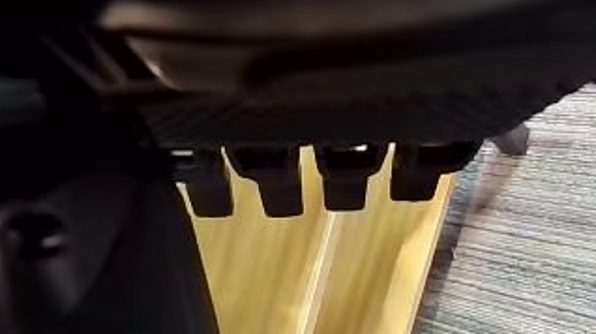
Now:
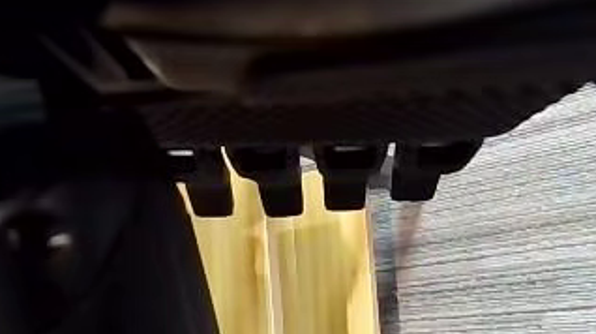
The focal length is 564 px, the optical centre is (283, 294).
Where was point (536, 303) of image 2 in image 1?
[593, 308]
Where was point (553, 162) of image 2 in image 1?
out of view
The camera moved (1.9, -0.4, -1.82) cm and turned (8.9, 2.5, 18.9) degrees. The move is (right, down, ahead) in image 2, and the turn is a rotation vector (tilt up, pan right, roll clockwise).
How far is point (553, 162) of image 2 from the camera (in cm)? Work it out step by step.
Same point in image 1: out of view, so can't triangulate
Depth ~ 57.0 cm
